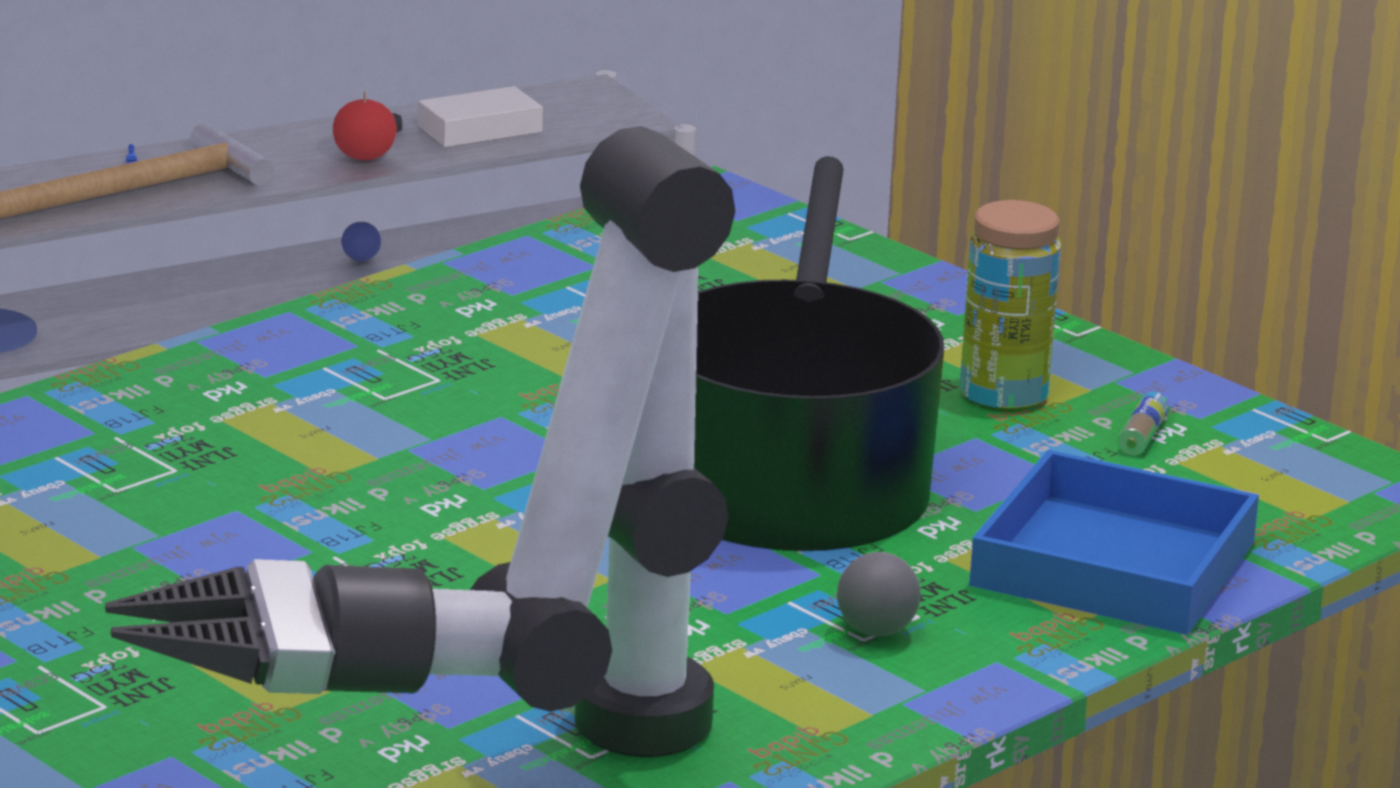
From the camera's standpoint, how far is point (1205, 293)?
3489 mm

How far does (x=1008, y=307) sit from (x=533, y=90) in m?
1.377

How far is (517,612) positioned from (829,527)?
0.442m

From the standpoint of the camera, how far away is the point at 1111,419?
3114 mm

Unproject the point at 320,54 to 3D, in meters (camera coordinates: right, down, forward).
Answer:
(-0.561, -0.501, 6.368)

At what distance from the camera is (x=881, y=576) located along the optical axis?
9.068ft

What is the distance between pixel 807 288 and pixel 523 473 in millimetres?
239

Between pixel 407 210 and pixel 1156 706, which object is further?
pixel 407 210

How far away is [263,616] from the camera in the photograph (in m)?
2.459

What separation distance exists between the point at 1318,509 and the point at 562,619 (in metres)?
0.716

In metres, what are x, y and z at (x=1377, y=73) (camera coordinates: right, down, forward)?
(0.519, -0.245, 3.300)

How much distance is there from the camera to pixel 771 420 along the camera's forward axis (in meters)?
2.859

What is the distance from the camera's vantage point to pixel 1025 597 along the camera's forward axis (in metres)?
2.851

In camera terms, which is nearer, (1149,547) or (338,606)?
(338,606)

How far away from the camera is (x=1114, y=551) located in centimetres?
291.3

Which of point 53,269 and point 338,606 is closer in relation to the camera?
point 338,606

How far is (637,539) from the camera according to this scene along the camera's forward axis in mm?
2567
